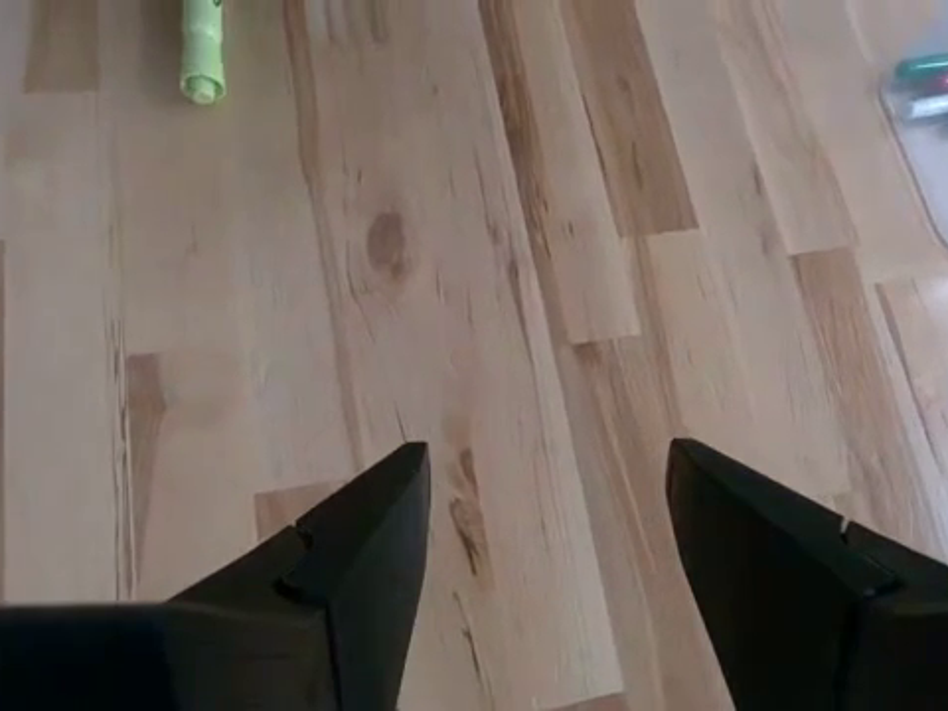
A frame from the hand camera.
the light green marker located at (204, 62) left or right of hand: Left.
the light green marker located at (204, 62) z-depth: 29 cm.
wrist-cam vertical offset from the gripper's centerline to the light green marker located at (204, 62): Up 8 cm.
